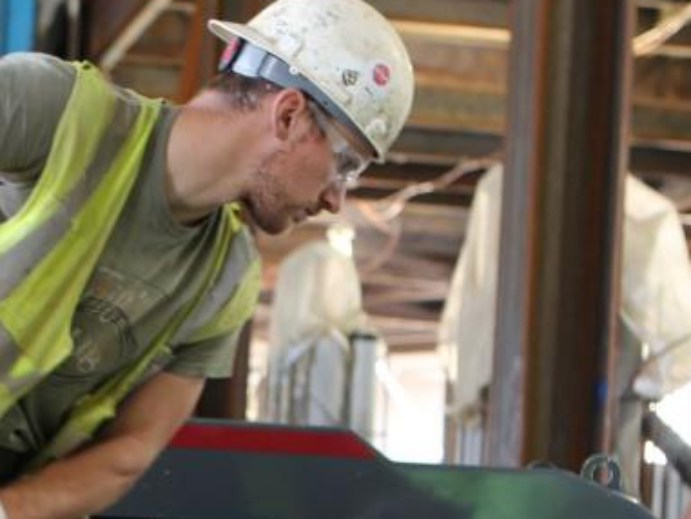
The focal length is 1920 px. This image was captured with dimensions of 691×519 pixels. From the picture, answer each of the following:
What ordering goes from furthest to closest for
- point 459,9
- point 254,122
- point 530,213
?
point 459,9
point 530,213
point 254,122

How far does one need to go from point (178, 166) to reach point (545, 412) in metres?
3.65

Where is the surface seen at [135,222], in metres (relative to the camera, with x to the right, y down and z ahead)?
(-0.31, -0.05, 2.81)

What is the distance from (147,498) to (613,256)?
9.11 feet

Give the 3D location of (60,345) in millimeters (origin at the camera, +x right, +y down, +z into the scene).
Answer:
(-418, 127, 2798)

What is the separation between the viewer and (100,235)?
9.03ft

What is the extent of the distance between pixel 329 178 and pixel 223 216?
0.19 metres

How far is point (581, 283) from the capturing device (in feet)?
20.9

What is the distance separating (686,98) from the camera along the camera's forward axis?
14.0 meters

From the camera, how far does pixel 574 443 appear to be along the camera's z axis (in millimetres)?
6318

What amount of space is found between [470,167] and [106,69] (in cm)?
377

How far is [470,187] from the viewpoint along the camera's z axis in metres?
17.7

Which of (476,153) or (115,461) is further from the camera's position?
(476,153)

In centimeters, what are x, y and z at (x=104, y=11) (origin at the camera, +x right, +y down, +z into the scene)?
(-162, -168, 1286)

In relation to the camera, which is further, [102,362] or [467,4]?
[467,4]

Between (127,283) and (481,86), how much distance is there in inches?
446

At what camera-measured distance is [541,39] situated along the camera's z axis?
250 inches

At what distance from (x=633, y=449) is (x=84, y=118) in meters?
7.36

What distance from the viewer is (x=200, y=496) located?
13.1ft

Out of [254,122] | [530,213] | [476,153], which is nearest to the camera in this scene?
[254,122]

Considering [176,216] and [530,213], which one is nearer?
[176,216]

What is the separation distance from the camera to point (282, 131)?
109 inches

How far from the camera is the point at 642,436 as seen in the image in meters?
9.58
